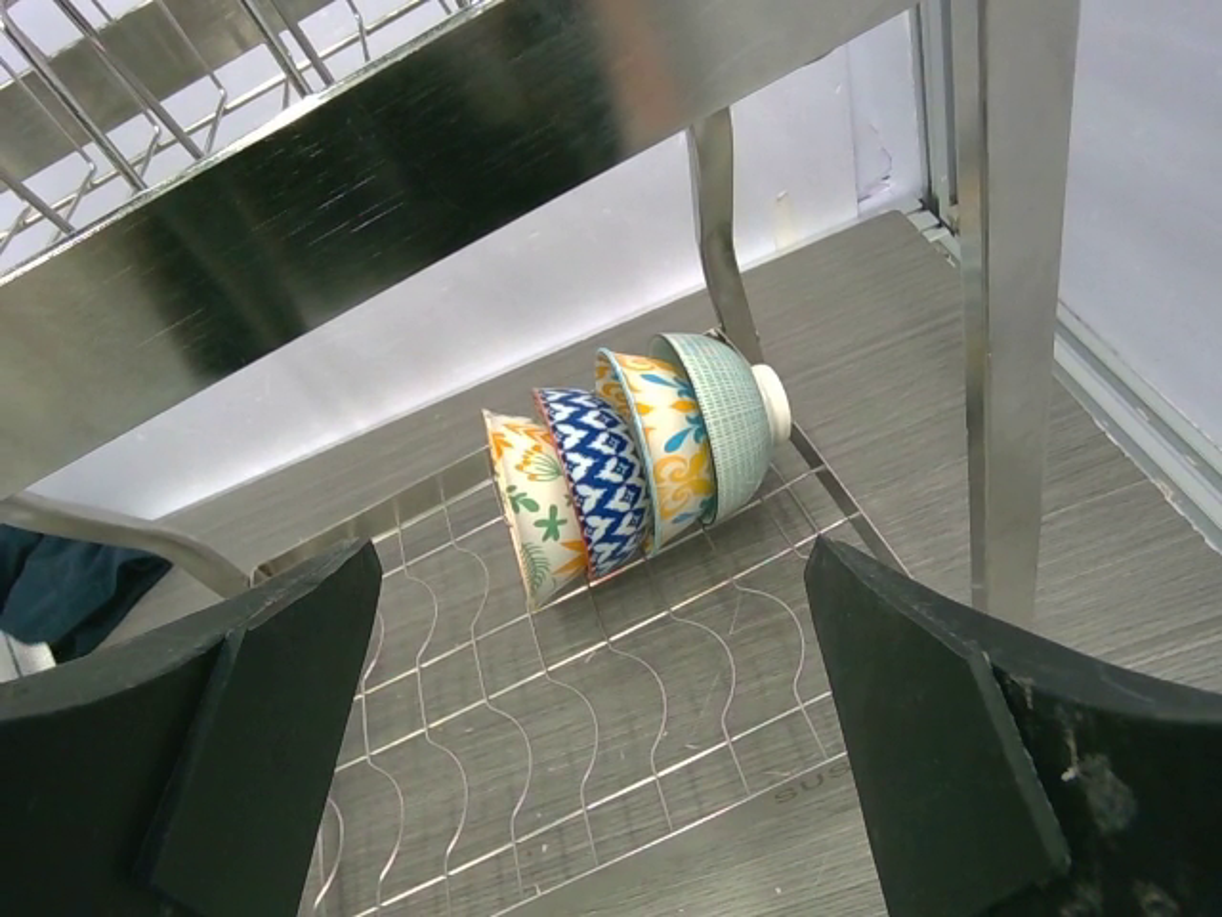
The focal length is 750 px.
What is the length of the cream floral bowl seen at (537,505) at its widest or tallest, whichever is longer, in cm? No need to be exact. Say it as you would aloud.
Ten centimetres.
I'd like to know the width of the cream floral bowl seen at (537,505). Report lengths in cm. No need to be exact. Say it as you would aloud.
Three centimetres.
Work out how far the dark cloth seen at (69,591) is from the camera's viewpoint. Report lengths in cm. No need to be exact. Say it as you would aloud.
Sixty-six centimetres.
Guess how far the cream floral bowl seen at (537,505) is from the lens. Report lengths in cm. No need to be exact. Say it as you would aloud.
Thirty-eight centimetres.
